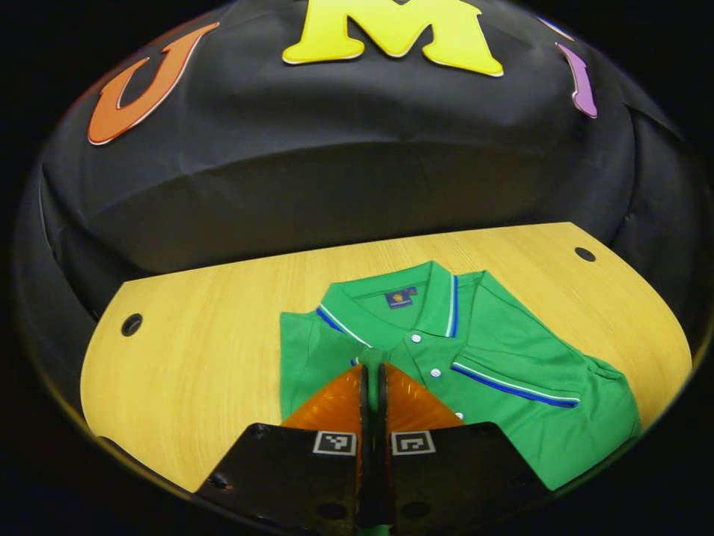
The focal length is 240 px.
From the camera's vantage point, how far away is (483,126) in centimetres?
25.6

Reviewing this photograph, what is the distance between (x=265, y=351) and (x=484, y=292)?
0.820 ft

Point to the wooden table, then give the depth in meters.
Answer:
(198, 357), 0.202 meters

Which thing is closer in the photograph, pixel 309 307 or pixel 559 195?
pixel 309 307

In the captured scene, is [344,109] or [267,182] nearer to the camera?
[344,109]

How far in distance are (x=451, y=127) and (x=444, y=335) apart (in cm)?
30.8

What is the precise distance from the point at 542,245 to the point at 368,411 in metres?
0.434

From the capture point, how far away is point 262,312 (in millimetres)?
262

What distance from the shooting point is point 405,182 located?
1.042 feet

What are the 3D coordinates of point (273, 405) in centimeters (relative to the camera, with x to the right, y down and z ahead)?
(-7.4, 13.1, 16.2)

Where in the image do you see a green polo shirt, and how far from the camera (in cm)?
[495,350], 18.2 cm

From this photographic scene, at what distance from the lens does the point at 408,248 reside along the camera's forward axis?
1.158 feet

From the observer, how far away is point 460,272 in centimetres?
29.6

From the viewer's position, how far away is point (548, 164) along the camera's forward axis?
0.977 ft

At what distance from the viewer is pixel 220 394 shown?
0.166 m

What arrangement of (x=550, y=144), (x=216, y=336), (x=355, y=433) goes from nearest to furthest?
(x=355, y=433) → (x=216, y=336) → (x=550, y=144)

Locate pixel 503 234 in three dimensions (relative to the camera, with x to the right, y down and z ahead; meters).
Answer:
(0.265, -0.070, 0.369)

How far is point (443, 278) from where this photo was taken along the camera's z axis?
0.277 meters

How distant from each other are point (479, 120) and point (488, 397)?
1.276 ft
